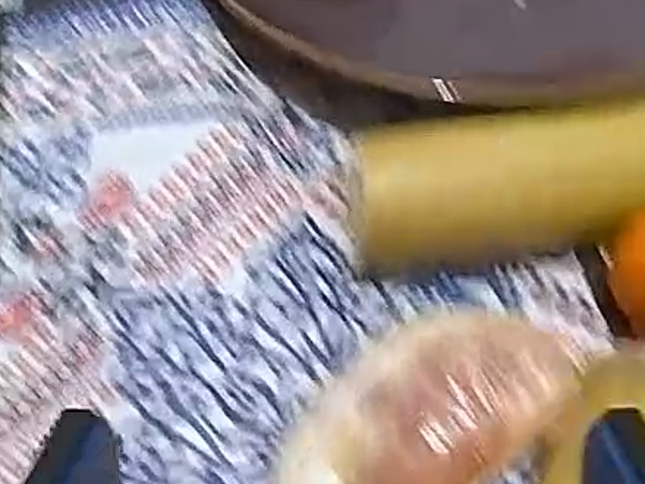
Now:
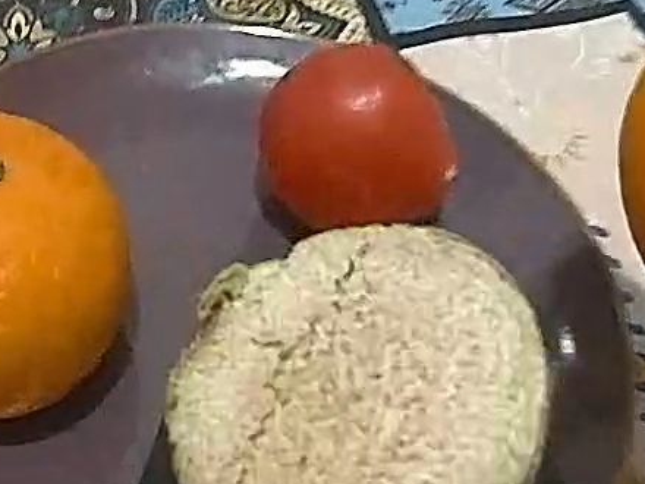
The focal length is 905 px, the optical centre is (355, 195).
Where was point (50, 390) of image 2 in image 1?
out of view
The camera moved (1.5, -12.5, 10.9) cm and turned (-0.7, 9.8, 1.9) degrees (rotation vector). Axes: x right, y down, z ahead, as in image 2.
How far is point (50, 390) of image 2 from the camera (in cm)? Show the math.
Match in image 1: out of view, so can't triangulate
Estimated depth ≈ 17.4 cm
